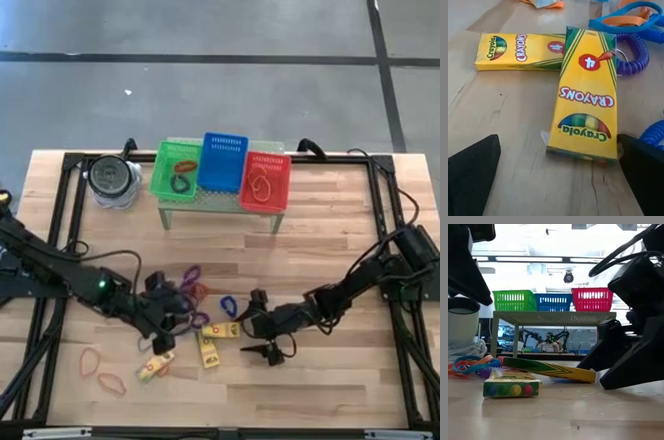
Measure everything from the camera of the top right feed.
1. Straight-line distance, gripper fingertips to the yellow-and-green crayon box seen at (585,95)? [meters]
Approximately 0.030 meters
